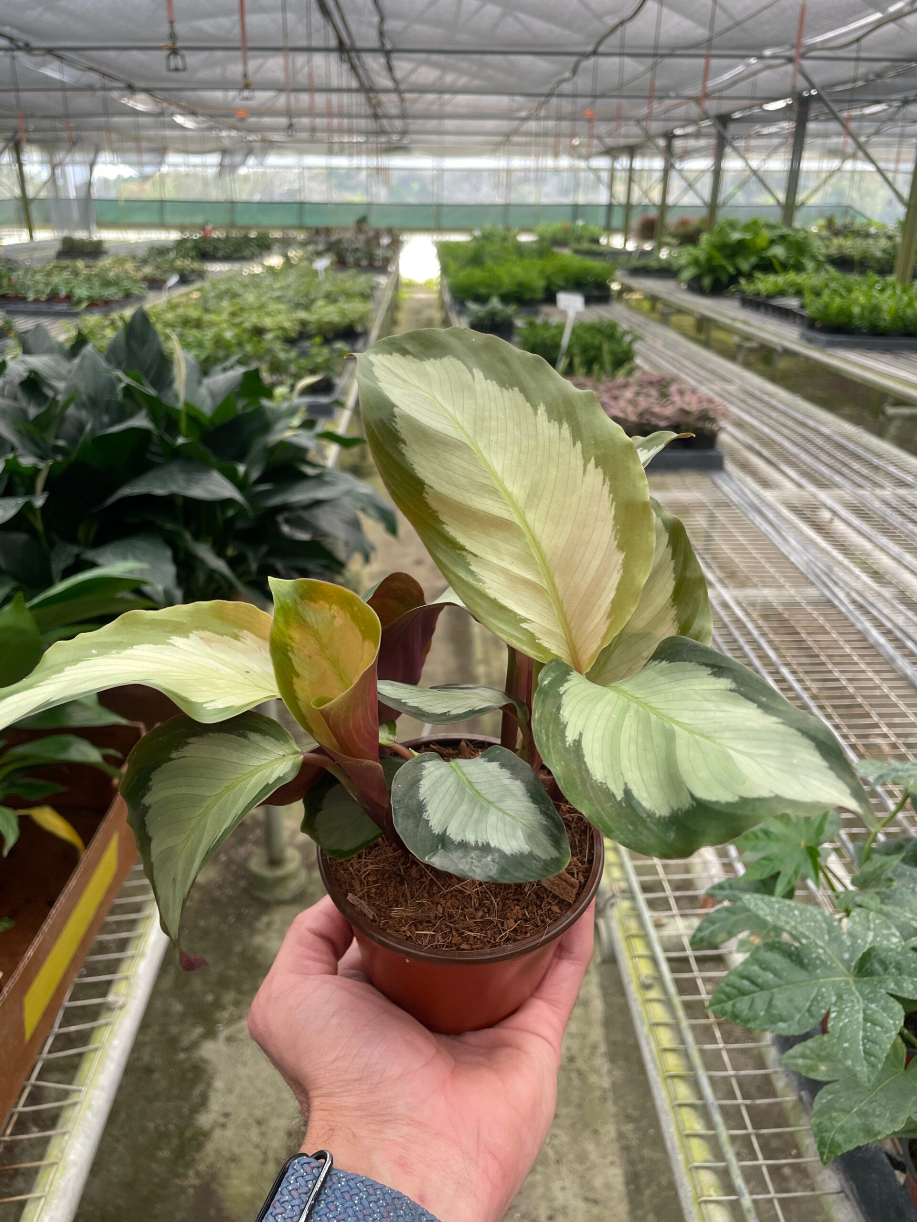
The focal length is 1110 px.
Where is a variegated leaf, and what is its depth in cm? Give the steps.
Position in the image: (511, 487)
Opposite edges: (401, 335), (616, 633)
Size in pixels = sqrt((616 - 401)^2 + (633 - 335)^2) = 367 px
Actual size ≈ 15.4 cm
Depth = focal length * actual size / size in pixels = 1110 * 15.4 / 367 = 46.6 cm
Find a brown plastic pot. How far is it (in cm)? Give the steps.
Position in the image: (457, 972)
Opposite edges: (365, 969), (582, 915)
Size in pixels = sqrt((582 - 365)^2 + (969 - 915)^2) = 224 px
Actual size ≈ 9.9 cm
Depth = focal length * actual size / size in pixels = 1110 * 9.9 / 224 = 49.1 cm
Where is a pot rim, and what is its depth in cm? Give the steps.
Position in the image: (467, 954)
Opposite edges: (337, 908), (594, 893)
Size in pixels = sqrt((594 - 337)^2 + (908 - 893)^2) = 257 px
Actual size ≈ 10.8 cm
Depth = focal length * actual size / size in pixels = 1110 * 10.8 / 257 = 46.6 cm
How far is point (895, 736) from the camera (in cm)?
70.5
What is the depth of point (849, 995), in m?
0.51
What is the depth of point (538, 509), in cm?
46.7
